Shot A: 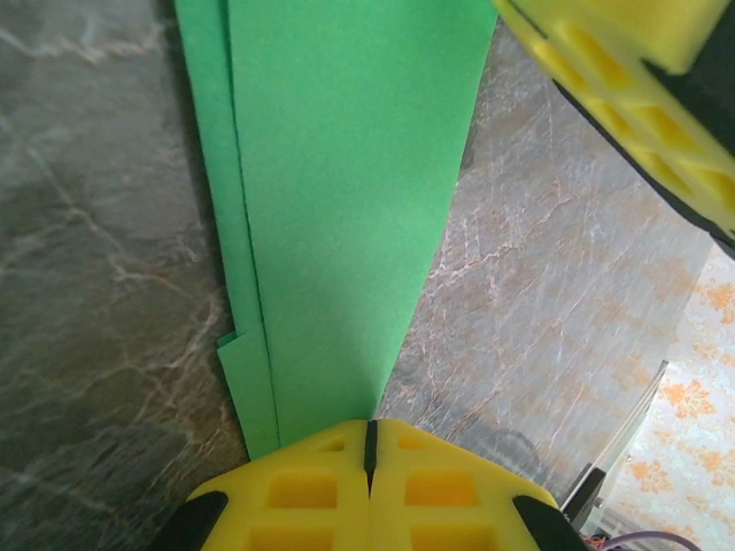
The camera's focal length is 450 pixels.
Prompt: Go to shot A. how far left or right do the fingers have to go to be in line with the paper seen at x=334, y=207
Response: Left 0.5 centimeters

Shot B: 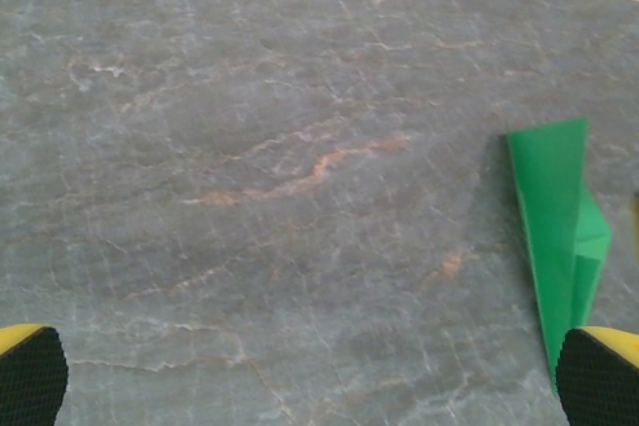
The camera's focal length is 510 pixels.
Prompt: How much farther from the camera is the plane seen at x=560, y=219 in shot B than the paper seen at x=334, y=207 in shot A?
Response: 28.2 centimeters

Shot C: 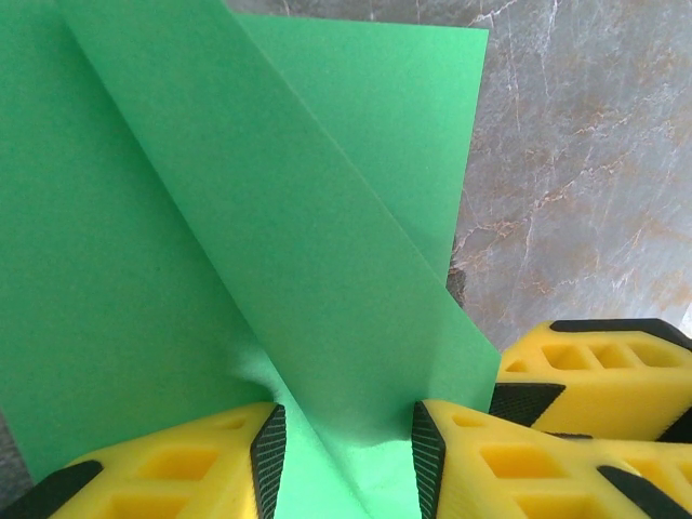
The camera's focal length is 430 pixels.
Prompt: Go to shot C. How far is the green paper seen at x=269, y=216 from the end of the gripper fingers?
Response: 5.2 centimeters

